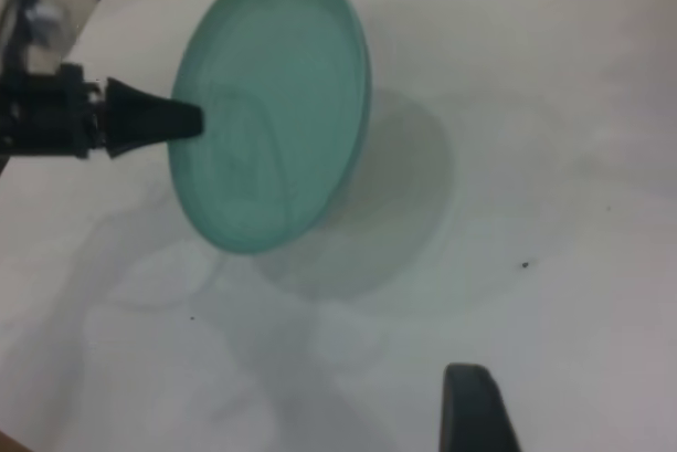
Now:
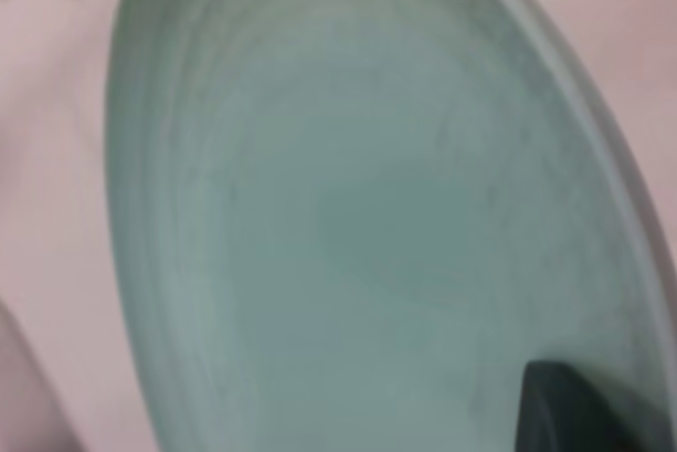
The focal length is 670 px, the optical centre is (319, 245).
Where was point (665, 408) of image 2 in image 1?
on the gripper
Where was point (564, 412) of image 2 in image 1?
on the gripper
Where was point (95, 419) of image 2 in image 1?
out of view
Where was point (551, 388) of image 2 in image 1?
on the gripper
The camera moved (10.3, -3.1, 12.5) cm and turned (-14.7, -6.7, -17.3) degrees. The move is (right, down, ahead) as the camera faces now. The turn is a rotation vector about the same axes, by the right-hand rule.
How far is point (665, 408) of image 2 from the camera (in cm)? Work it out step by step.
Same point in image 1: it moves with the camera, so can't triangulate
Depth by eye: about 10.8 cm
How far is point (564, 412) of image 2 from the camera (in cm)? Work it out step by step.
Same point in image 1: it moves with the camera, so can't triangulate
Depth by eye: about 10.5 cm
